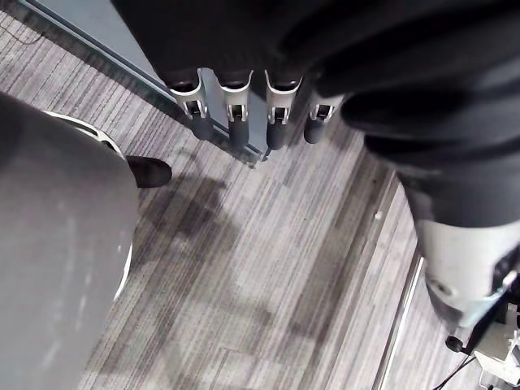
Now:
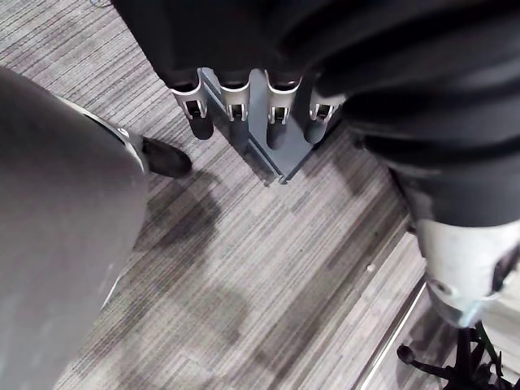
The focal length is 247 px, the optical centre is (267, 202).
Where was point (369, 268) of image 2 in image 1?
[377, 216]
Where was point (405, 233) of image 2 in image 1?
hidden
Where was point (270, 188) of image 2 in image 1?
[256, 168]
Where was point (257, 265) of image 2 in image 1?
[267, 245]
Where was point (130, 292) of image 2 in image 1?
[153, 306]
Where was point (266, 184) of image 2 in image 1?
[251, 166]
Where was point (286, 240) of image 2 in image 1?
[287, 214]
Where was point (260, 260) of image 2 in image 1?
[268, 240]
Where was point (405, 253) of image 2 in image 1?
hidden
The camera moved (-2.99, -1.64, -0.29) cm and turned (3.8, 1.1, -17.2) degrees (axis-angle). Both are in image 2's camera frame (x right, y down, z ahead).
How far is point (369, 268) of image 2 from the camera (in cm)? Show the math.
Same point in image 1: (377, 216)
Lens distortion: small
With the camera's turn undone = (377, 216) rotated by (-3.8, -1.1, 17.2) degrees = (361, 263)
Disparity in x = 361 - 369 = -8 px, too small to triangulate
Estimated depth ≈ 86.3 cm
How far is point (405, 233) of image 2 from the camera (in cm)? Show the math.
Same point in image 1: hidden, so can't triangulate
Estimated depth ≈ 92.6 cm
